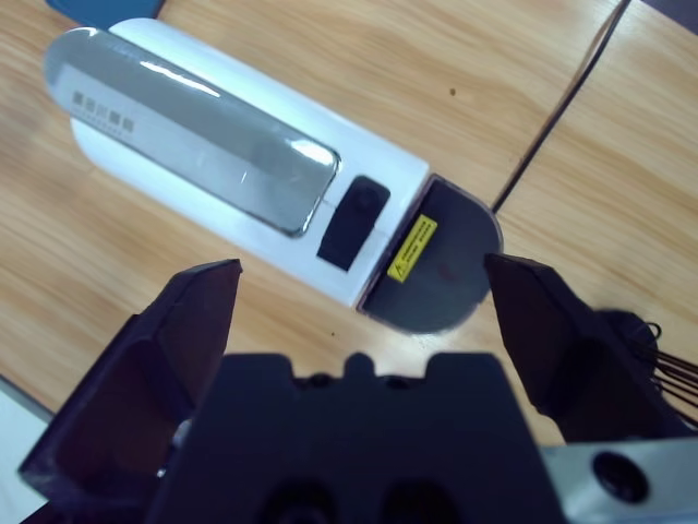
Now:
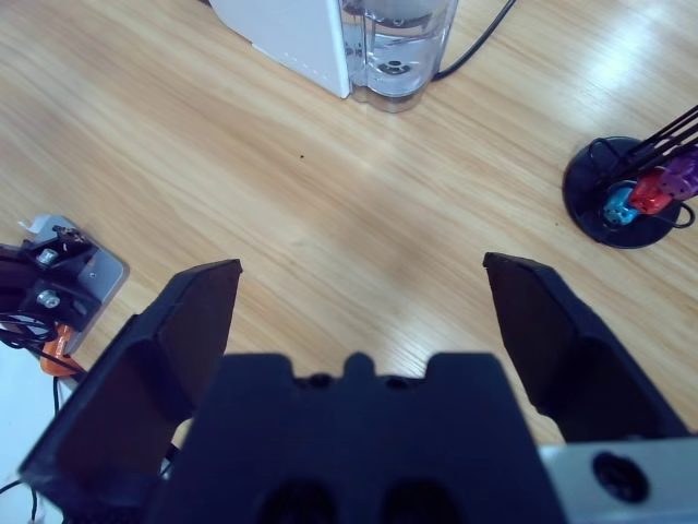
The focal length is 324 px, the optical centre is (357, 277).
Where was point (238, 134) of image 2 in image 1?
[276, 318]
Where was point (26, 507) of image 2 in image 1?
out of view
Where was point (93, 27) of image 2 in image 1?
[117, 211]
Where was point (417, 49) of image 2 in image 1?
hidden
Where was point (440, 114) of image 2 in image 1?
hidden
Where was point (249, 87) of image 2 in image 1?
[278, 274]
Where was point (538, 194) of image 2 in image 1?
hidden
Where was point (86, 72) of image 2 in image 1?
[125, 260]
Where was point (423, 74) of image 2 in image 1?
hidden
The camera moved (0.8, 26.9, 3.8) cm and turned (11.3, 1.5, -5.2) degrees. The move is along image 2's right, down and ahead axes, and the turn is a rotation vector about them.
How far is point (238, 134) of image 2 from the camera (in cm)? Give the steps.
In image 1: (276, 318)
Lens distortion: small
Corrected for the turn = (276, 318) rotated by (-11.3, -1.5, 5.2) degrees = (257, 377)
Disparity in y = 377 - 134 = 243 px
Pixels from centre = 377 - 277 = 100 px
Depth = (focal length * move down - pixels from centre * move ahead) / disparity = (324 * 26.9 - 100 * 3.8) / 243 = (8715.6 - 380) / 243 = 8335.6 / 243 = 34.3 cm
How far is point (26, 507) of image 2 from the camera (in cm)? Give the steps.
In image 1: out of view, so can't triangulate
Estimated depth: about 31.2 cm
